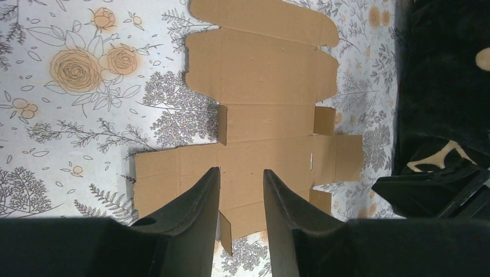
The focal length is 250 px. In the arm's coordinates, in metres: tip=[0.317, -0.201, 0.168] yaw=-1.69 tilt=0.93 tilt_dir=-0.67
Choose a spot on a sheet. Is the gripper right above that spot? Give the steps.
Sheet: at (99, 104)
Where the gripper would land: (163, 143)
Gap right in the image ≈ -0.061 m
Gap up in the image ≈ 0.043 m
Image right, in the arm's axes = (cos(yaw), sin(yaw)) = (cos(-1.69), sin(-1.69)) = (-0.119, -0.993)
Image up, in the arm's axes = (-sin(yaw), cos(yaw)) = (0.993, -0.119)
Move = gap right × image right + gap up × image up = -0.061 × (-0.119, -0.993) + 0.043 × (0.993, -0.119) = (0.050, 0.055) m
New position = tip + move = (0.317, -0.201) + (0.050, 0.055) = (0.367, -0.146) m
Length of the move = √(0.050² + 0.055²) = 0.074 m
Lined up (within 0.02 m)? 0.074 ≥ 0.02, so no
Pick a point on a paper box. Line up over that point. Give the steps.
Paper box: at (260, 68)
Where the gripper would land: (163, 143)
Gap right in the image ≈ 0.134 m
Gap up in the image ≈ 0.094 m
Image right, in the arm's axes = (cos(yaw), sin(yaw)) = (cos(-1.69), sin(-1.69)) = (-0.119, -0.993)
Image up, in the arm's axes = (-sin(yaw), cos(yaw)) = (0.993, -0.119)
Move = gap right × image right + gap up × image up = 0.134 × (-0.119, -0.993) + 0.094 × (0.993, -0.119) = (0.077, -0.144) m
New position = tip + move = (0.317, -0.201) + (0.077, -0.144) = (0.394, -0.345) m
Length of the move = √(0.077² + (-0.144)²) = 0.163 m
Lined up already (within 0.02 m)? 0.163 ≥ 0.02, so no
